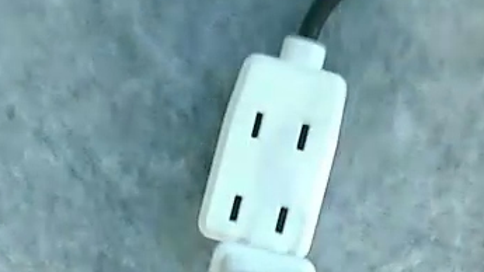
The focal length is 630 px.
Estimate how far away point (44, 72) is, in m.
0.179
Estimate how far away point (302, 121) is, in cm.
15.9
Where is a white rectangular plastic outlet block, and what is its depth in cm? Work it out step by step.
Location: (275, 150)
Edge pixels: (251, 245), (303, 39)
Apparent span = sqrt((303 - 251)**2 + (245 - 39)**2) = 212 px
Actual span ~ 5.4 cm
Depth = focal length * actual span / apparent span = 630 * 5.4 / 212 = 16.0 cm
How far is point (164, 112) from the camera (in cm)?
18.1
